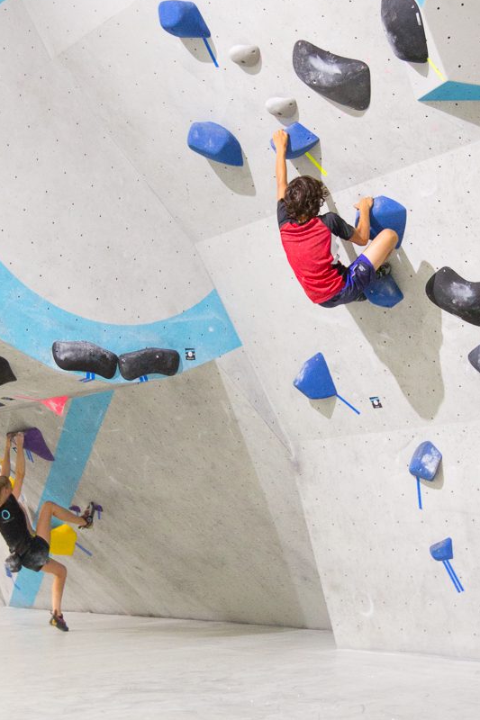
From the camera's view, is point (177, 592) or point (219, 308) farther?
point (177, 592)

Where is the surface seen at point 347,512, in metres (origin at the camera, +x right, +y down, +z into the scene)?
(0.44, 0.63, 4.20)

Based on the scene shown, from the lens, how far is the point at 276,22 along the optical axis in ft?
10.8

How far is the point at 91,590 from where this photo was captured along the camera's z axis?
6624mm

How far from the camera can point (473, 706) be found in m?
2.91

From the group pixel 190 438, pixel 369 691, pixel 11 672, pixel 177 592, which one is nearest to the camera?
pixel 369 691

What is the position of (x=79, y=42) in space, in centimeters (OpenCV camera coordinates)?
(-64, -127, 397)

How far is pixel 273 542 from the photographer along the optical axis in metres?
5.00

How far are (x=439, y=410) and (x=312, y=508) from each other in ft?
2.97

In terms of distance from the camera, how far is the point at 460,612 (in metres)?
3.83

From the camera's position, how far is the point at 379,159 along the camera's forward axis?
341 cm

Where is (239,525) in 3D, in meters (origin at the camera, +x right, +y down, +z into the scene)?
(0.00, 0.82, 5.08)

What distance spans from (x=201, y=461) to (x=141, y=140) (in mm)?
1637

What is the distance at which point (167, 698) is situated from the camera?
3.30 meters

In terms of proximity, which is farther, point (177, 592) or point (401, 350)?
point (177, 592)

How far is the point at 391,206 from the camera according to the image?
3.45m

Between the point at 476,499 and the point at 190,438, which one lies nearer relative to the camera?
the point at 476,499

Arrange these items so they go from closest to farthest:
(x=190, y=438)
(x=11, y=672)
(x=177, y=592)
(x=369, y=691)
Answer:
(x=369, y=691) < (x=11, y=672) < (x=190, y=438) < (x=177, y=592)

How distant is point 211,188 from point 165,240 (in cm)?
46

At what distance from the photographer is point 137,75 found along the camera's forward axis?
384 centimetres

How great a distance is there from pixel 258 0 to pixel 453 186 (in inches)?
35.3

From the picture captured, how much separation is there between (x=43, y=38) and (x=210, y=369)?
159 cm

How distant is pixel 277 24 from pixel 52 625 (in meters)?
4.00
